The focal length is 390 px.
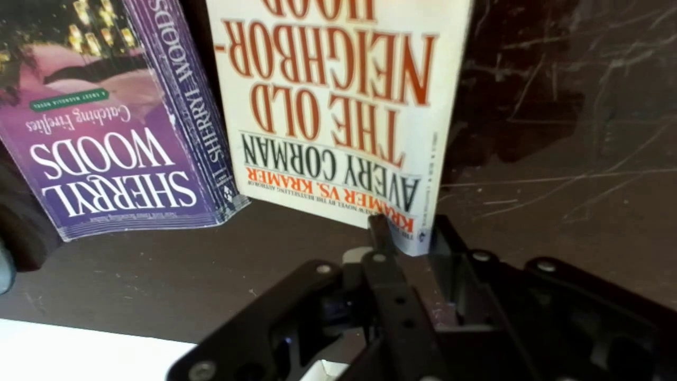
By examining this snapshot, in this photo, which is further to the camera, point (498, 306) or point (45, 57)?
point (45, 57)

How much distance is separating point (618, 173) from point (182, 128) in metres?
0.19

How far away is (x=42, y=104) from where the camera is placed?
0.19m

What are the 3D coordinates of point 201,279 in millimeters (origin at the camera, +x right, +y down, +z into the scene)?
(-103, 63, 284)

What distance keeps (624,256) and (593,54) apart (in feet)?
0.32

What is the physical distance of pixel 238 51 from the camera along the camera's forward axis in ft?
0.53

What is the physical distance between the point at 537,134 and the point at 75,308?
15.98 inches

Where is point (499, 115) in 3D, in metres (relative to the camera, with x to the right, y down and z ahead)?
(0.067, -0.033, 0.165)

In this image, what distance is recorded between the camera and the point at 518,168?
0.574 feet

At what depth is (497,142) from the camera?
0.17 meters

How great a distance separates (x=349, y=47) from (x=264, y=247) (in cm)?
14.7

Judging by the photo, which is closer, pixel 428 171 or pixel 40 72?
pixel 428 171

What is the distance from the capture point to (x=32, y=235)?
0.32m

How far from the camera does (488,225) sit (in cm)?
19.4

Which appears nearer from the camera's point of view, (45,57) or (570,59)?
(570,59)

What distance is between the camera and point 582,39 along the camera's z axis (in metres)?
0.14

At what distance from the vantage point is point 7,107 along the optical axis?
195mm

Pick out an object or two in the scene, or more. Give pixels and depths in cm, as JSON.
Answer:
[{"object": "cream book", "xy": [328, 111], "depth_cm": 16.1}, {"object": "purple book", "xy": [101, 121], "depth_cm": 18.8}]
